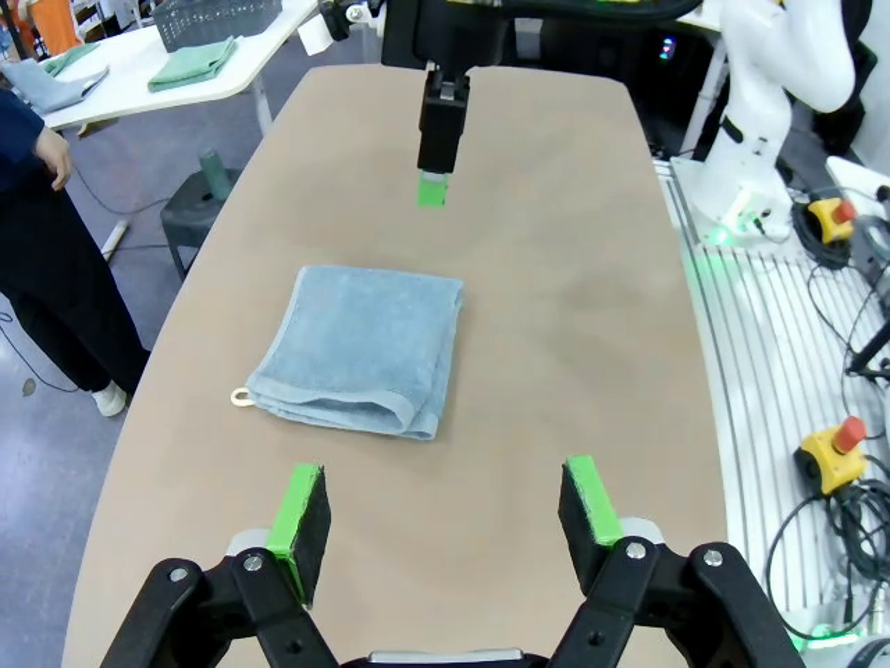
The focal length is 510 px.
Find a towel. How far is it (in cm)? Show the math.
Pixel: (356, 361)
Endpoints: (277, 336), (450, 361)
Size in pixels = √((450 - 277)² + (361 - 336)²) = 175 px
Physical size ≈ 18.1 cm
Distance from the camera = focal length · physical size / size in pixels = 510 · 18.1 / 175 = 52.7 cm
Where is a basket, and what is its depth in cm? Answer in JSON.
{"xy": [187, 21], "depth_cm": 93.7}
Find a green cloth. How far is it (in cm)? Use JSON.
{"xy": [192, 63], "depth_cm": 88.7}
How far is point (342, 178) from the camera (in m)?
0.651
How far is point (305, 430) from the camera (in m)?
0.453
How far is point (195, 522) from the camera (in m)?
0.400
